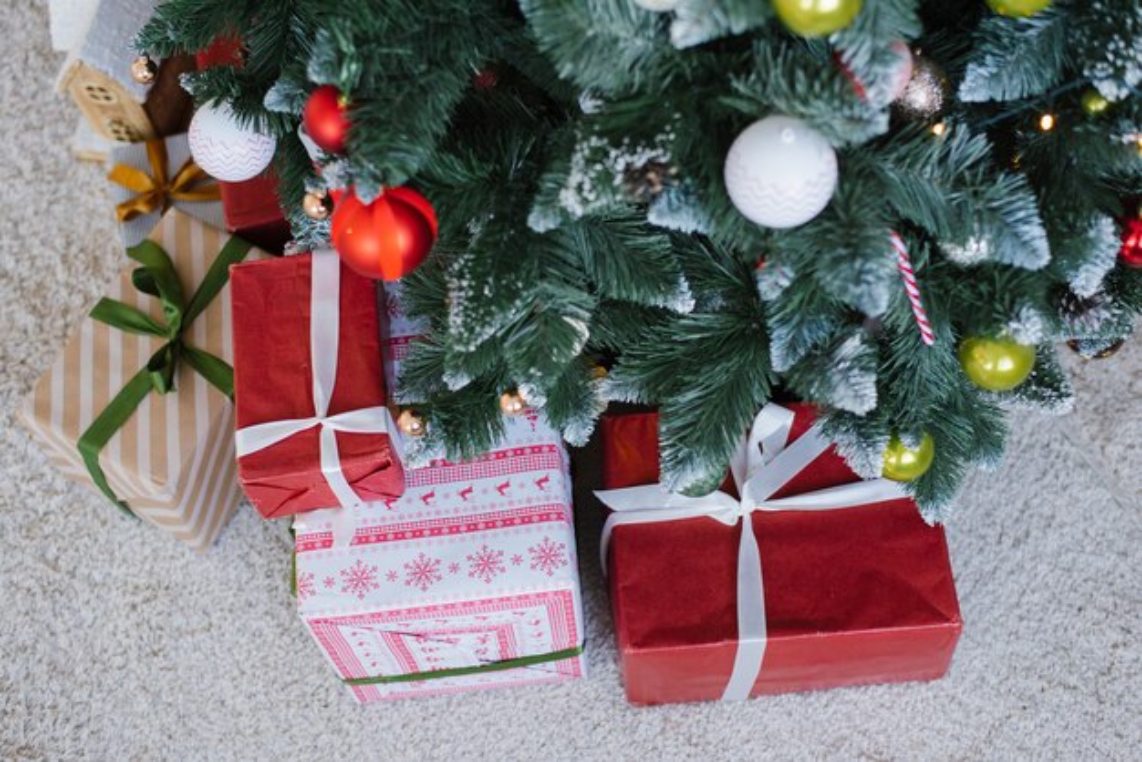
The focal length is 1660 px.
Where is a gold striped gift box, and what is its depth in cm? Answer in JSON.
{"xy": [163, 425], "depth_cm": 156.0}
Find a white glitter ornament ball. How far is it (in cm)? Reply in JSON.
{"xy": [781, 172], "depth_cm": 108.8}
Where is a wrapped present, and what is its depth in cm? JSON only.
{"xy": [770, 569], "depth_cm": 146.0}
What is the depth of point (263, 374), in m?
1.409
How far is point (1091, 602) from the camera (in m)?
1.604
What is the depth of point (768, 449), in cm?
149.0
